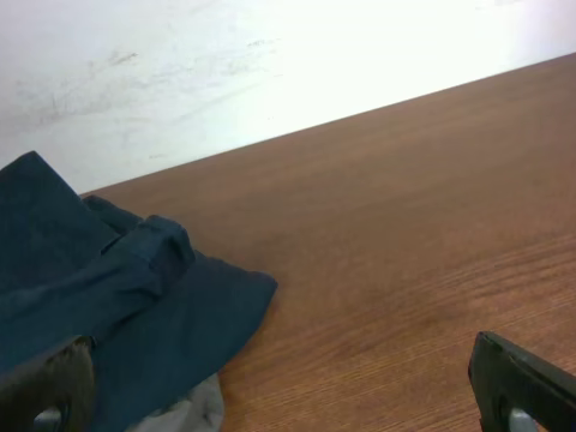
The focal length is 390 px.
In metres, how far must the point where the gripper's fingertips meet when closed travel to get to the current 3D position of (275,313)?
0.239

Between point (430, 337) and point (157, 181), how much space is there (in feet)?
1.439

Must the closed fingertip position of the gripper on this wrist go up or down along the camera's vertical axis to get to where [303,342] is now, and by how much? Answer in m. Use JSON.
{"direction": "down", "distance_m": 0.064}

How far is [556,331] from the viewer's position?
270mm

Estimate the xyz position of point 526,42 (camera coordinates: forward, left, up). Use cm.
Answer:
(66.4, -40.8, 29.7)

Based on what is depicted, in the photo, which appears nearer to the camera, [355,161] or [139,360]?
[139,360]

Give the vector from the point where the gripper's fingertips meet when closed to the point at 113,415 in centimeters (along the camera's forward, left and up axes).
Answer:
(11.6, 9.4, -7.6)

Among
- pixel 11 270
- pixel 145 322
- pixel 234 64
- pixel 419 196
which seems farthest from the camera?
pixel 234 64

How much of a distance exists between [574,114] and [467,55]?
202mm

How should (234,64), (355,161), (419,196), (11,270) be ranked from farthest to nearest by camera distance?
(234,64), (355,161), (419,196), (11,270)

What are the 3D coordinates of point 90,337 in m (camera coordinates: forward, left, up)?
(0.214, 0.110, -0.068)

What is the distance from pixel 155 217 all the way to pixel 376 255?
0.205m

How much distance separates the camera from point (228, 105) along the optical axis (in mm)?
585

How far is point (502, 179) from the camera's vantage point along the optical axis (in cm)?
42.9

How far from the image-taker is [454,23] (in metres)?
0.613

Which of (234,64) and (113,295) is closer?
(113,295)

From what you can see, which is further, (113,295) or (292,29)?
(292,29)

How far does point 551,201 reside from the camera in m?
0.384

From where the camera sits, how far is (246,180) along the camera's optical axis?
1.729 ft

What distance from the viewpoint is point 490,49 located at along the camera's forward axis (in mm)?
652

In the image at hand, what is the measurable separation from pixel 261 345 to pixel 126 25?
0.439m

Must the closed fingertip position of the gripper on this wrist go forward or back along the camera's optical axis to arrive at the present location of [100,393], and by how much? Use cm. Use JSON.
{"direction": "forward", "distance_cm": 11.7}

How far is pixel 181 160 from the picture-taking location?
0.609 metres

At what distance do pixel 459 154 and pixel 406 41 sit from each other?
0.758 ft

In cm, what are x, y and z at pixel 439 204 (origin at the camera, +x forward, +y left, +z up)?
(41.1, -16.0, 1.2)

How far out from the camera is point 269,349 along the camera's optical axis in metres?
0.301

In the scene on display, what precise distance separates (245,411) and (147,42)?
1.537 ft
